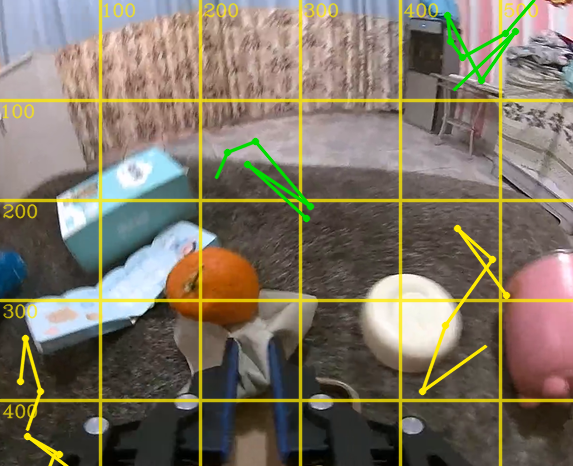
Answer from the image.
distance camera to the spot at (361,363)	14.4 cm
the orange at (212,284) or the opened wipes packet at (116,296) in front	the orange
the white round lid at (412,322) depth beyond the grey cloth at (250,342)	2.6 cm
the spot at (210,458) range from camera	5.5 cm
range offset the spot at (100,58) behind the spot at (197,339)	137.5 cm
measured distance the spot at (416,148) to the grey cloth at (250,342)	210.1 cm
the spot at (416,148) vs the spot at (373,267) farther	the spot at (416,148)
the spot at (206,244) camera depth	20.6 cm
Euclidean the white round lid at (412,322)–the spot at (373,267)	5.7 cm
